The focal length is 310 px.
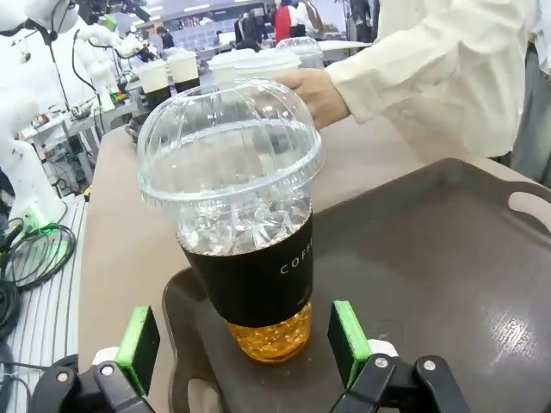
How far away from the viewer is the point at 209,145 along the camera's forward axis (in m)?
0.115

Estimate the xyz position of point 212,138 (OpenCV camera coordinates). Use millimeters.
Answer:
(-24, -29, 115)

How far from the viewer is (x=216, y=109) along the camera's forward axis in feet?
0.382

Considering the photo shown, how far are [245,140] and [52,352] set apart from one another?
1.712 ft

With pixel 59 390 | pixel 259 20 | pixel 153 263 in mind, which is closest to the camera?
pixel 59 390

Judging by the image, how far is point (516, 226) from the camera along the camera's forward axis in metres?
0.271

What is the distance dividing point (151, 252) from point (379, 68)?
36.0 cm

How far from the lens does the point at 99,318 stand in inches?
10.46

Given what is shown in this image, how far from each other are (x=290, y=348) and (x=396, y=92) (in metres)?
0.339

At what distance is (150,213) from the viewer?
41.8cm

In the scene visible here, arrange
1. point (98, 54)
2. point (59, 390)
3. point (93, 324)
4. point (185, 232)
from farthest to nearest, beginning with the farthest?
point (98, 54)
point (93, 324)
point (185, 232)
point (59, 390)

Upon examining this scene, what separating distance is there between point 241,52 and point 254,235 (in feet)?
1.514

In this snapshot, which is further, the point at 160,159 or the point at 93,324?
the point at 93,324

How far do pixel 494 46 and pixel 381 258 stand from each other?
14.92 inches

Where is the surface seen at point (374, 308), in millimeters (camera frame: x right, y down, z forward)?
(78, 75, 233)

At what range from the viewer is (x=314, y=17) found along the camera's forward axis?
4466mm

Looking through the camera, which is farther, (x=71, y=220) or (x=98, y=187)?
(x=71, y=220)

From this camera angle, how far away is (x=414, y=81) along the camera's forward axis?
0.361m

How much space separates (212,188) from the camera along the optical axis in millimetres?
114

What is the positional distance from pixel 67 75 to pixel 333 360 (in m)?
2.819

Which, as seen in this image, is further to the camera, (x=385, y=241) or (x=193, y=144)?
(x=385, y=241)

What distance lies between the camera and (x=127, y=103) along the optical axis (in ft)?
7.040

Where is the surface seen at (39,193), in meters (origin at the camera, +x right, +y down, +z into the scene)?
(-0.649, -0.059, 0.681)
